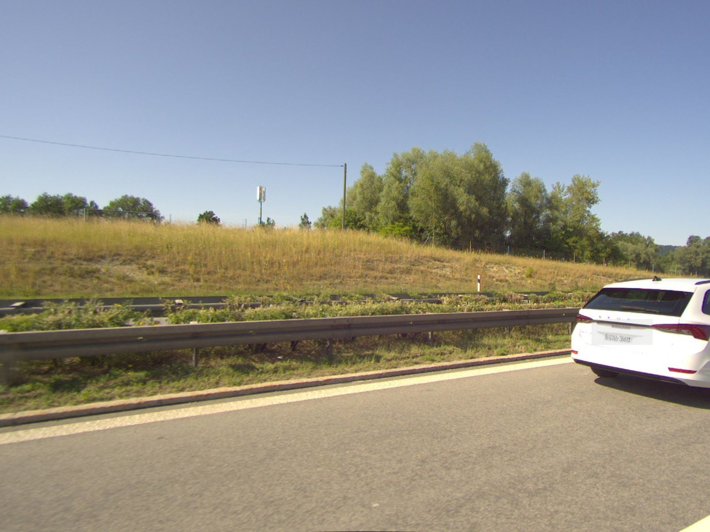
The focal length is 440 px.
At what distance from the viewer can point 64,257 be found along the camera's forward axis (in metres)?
22.2

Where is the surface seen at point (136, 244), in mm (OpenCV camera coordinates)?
(-12189, -1174, 24775)

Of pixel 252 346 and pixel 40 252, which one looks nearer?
pixel 252 346

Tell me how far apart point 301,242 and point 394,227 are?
2207cm

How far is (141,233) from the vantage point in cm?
2626

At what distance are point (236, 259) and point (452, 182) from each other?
3192cm

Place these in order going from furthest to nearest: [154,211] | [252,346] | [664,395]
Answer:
[154,211], [252,346], [664,395]

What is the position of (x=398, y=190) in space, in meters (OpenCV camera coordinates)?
(5.36, -8.80, 53.22)

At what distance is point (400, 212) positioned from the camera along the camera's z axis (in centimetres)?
5251

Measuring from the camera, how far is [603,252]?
66170 mm

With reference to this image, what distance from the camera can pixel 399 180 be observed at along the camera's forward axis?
57147mm

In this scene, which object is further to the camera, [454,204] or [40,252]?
[454,204]

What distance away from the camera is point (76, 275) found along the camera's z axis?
21216 millimetres

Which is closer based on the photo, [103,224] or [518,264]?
[103,224]

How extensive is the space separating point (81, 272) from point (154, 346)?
764 inches

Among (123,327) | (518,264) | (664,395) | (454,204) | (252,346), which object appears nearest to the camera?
(664,395)

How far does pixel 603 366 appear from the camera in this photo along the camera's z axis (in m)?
3.75

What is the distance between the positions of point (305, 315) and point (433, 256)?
29.2 metres

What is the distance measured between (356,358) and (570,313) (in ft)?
11.4

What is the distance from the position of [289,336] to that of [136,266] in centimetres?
2031

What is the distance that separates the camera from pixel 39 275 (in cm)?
2044

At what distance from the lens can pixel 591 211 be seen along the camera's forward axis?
6722 cm

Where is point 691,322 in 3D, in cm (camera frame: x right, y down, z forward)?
(362, 58, 458)
